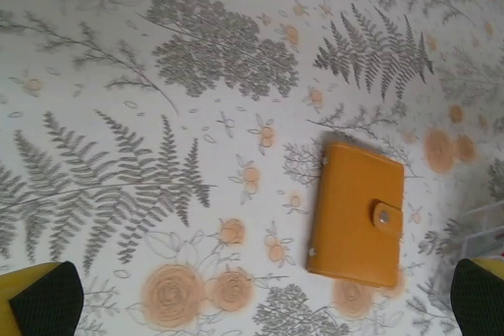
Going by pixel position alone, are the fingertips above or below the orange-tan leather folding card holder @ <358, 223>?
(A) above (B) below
(B) below
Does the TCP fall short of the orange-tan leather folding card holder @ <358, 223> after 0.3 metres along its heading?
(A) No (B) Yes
(A) No
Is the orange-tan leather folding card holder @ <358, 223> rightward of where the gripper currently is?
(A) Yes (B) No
(A) Yes
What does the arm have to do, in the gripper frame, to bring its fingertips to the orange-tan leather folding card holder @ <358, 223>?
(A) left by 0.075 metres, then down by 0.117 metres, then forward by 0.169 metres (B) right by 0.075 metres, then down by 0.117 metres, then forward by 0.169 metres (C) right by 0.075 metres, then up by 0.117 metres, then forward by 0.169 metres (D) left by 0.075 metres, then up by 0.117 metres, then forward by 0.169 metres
(B) right by 0.075 metres, then down by 0.117 metres, then forward by 0.169 metres
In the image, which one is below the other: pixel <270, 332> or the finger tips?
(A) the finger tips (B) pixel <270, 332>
(B) pixel <270, 332>
